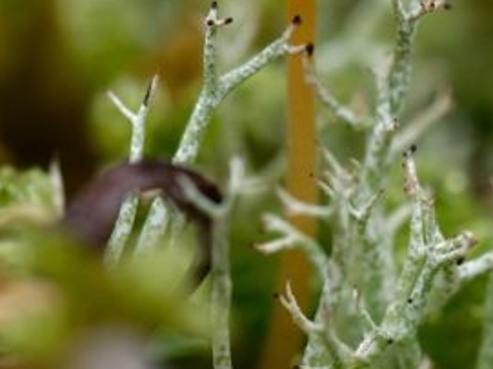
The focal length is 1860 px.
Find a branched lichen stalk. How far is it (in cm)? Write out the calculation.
Position in the image: (208, 108)
Endpoints: (137, 249), (290, 26)
Size in pixels = sqrt((290 - 137)^2 + (249 - 26)^2) = 270 px
Physical size ≈ 1.3 cm
Depth = focal length * physical size / size in pixels = 1860 * 1.3 / 270 = 9.0 cm
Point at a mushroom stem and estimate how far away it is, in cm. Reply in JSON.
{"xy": [295, 188], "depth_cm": 9.4}
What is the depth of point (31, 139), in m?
0.121
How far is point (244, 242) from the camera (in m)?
0.104
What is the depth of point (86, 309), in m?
0.070
